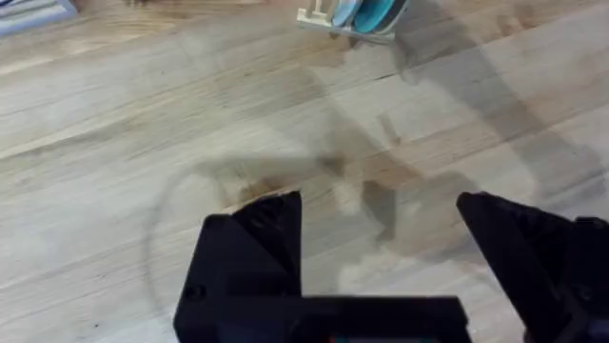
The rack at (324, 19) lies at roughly 43.9 cm from the camera.
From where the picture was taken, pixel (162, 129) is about 41.6 cm away.
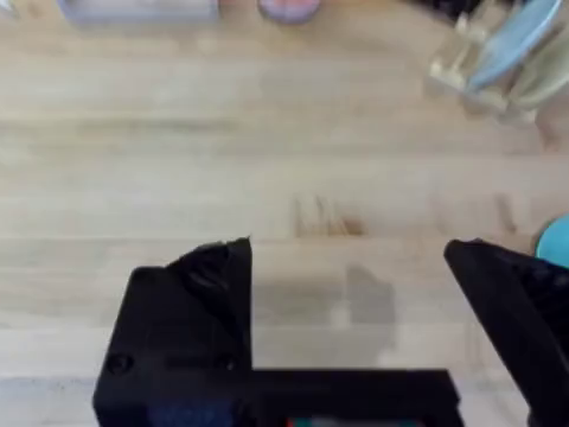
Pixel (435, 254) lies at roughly 47.2 cm from the camera.
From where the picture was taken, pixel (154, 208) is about 45.8 cm away.
